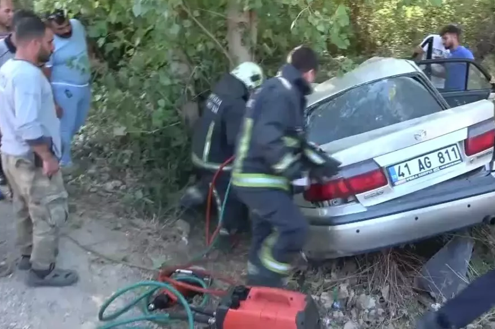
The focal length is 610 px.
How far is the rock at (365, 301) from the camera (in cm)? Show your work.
Endpoints: (356, 301), (376, 301)
Physical span: about 13.6 cm
Span in pixels = 376 - 356 = 20 px
Distance from the camera = focal length * physical span / span in pixels = 610 * 13.6 / 20 = 414.8 cm
